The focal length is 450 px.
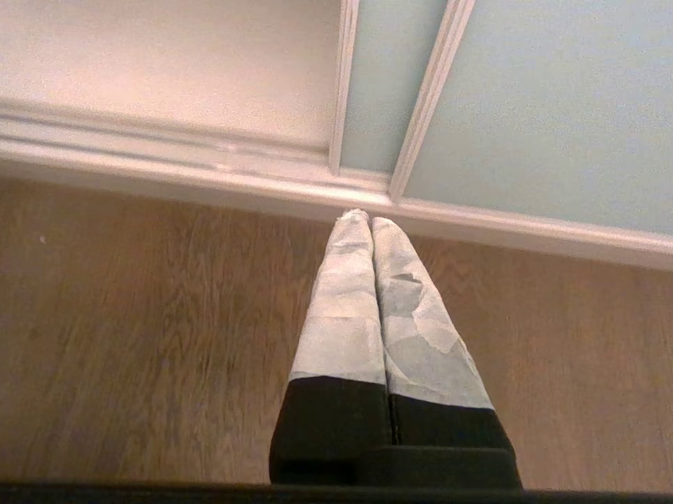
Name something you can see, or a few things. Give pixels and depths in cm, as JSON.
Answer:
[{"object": "door", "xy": [576, 106], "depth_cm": 50.6}]

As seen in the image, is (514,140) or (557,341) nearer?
(514,140)

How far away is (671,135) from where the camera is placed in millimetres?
531

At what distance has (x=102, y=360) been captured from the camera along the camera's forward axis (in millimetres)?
653

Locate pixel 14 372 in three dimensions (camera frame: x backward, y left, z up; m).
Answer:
(-0.635, 0.468, -0.175)

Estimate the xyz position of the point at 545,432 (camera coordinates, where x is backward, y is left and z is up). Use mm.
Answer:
(-673, -308, -269)

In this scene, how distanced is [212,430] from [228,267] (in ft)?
0.818

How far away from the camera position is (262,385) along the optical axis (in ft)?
2.163

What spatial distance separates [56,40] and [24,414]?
638 millimetres

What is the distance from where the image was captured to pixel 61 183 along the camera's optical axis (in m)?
0.761

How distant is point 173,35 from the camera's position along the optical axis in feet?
2.668

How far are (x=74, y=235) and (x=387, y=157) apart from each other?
1.712ft

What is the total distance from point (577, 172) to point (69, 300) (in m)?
0.761

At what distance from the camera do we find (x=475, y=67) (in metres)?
0.473

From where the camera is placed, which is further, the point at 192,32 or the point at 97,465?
the point at 192,32

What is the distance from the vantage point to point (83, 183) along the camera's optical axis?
29.68 inches

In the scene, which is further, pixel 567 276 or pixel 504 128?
pixel 567 276

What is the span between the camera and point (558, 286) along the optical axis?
2.520 ft
